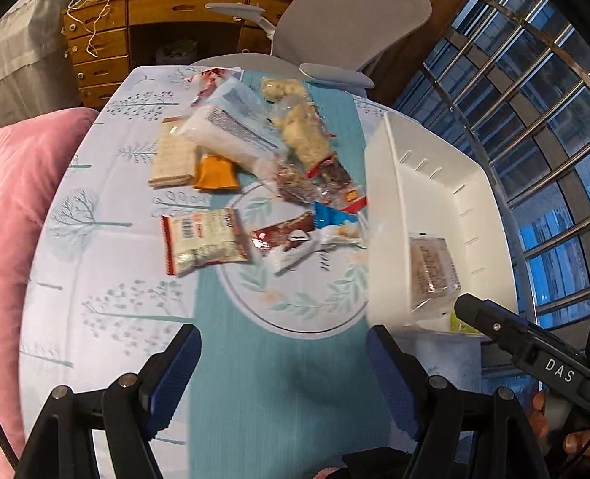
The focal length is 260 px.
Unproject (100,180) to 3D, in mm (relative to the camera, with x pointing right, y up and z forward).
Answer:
(-250, 84, 263)

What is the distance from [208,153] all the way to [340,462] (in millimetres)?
400

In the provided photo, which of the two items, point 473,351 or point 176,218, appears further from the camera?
point 473,351

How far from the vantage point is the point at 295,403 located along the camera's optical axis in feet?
0.748

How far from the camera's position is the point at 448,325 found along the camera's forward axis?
12.78 inches

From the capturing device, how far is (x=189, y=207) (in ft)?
0.932

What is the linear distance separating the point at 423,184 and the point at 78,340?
566 millimetres

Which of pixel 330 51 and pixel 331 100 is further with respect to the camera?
pixel 330 51

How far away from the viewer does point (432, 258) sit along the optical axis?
0.300 meters

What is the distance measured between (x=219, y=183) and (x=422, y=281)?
0.874 ft

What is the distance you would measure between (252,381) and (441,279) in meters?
0.253

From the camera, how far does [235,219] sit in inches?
11.63

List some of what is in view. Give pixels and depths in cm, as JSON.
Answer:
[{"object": "pale tree-print tablecloth", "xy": [113, 279], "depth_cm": 22.4}]

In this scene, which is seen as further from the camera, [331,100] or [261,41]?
[261,41]

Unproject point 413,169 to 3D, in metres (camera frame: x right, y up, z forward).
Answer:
(0.222, 0.133, 0.440)

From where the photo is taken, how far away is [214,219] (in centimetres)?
27.0

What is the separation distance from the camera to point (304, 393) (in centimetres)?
23.5

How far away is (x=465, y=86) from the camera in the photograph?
0.523 m
